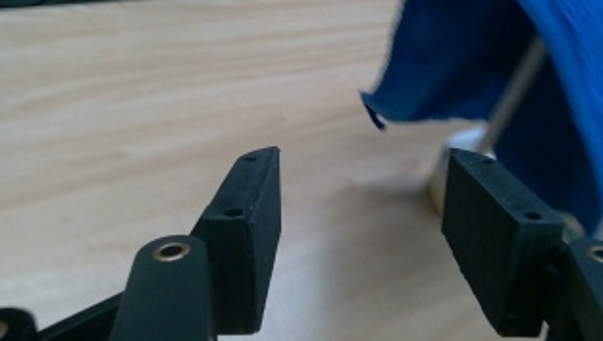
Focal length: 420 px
Depth-wise, how much farther is point (x=189, y=54) than point (x=368, y=328)? (Unit: centimetres) Leave out the unit.

12.0

Depth-wise, how much farther is point (x=463, y=137) than point (x=72, y=249)? (Unit: centimetres) Leave out the unit.

5.2

Point (x=488, y=182) is how far from the camera? (Unit: centimetres) Leave out the unit.

8.4

What depth would a depth sensor at the camera report for point (x=494, y=309)? (Unit: centimetres) Leave out the unit.

7.8

Guess how far point (x=189, y=12) is from the lens. (Unit: centimetres) Leave out the unit.

35.0

what's the real distance point (x=488, y=182) to point (x=72, y=249)
(Unit: centimetres) Leave out the unit.

19.0

what's the real distance point (x=189, y=12) to point (x=494, y=309)
(Unit: centimetres) Leave out the unit.

34.1

